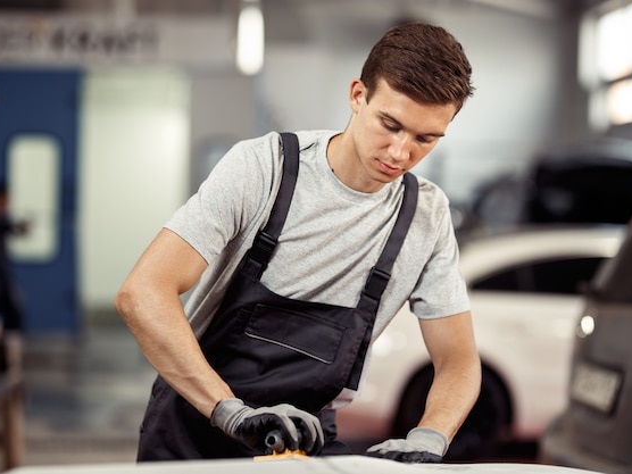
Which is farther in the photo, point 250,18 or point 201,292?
point 250,18

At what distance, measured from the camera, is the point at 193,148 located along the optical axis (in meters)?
13.7

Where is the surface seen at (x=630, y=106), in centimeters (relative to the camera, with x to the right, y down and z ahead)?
(452, -188, 1812)

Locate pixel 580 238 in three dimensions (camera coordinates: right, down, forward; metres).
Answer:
(1.71, 0.01, 8.16)

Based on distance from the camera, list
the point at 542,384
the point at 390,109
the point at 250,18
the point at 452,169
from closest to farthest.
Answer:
the point at 390,109 → the point at 542,384 → the point at 250,18 → the point at 452,169

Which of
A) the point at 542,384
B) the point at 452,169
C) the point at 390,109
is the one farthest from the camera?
the point at 452,169

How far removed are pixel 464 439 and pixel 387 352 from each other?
708 millimetres

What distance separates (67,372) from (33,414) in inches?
110

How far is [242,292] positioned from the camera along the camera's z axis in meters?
2.80

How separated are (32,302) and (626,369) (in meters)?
11.5

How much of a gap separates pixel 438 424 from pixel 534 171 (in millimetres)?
9861

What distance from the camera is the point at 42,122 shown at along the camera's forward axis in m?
14.8

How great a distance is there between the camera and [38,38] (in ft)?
44.8

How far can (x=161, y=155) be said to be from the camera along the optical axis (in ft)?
55.6

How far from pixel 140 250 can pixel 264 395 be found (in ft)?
45.9

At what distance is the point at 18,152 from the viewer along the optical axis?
586 inches

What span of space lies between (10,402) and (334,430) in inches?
193

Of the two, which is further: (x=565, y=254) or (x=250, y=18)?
(x=250, y=18)

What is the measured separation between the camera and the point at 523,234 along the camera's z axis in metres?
8.35

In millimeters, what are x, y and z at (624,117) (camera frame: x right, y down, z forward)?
(4511, -1744, 18435)

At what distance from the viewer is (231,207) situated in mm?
2690

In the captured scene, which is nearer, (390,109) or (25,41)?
(390,109)

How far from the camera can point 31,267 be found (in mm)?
14909
